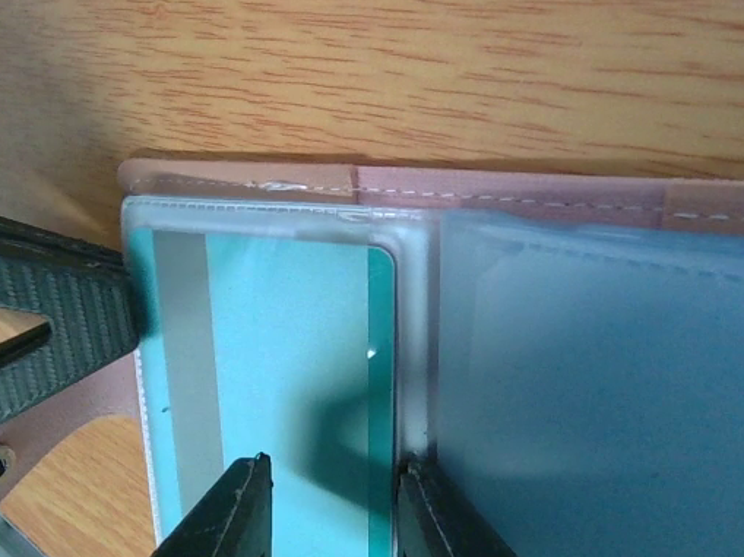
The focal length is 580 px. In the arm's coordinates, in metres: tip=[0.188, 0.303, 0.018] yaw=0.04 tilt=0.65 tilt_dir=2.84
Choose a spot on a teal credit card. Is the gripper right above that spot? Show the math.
Teal credit card: pixel (268, 347)
Spot straight below the gripper: (341, 482)
Offset right in the picture ≈ -0.015 m
Offset up in the picture ≈ 0.022 m
Picture right, in the arm's axes = (cos(yaw), sin(yaw)) = (cos(0.04), sin(0.04)) = (0.999, 0.040)
Picture up, in the arm's axes = (-sin(yaw), cos(yaw)) = (-0.040, 0.999)
Move = offset right × picture right + offset up × picture up = -0.015 × (0.999, 0.040) + 0.022 × (-0.040, 0.999) = (-0.016, 0.021) m
New position = tip + move = (0.188, 0.303) + (-0.016, 0.021) = (0.172, 0.324) m
Length of the move = √((-0.016)² + 0.021²) = 0.026 m
Lined up (within 0.02 m)? 0.026 ≥ 0.02, so no
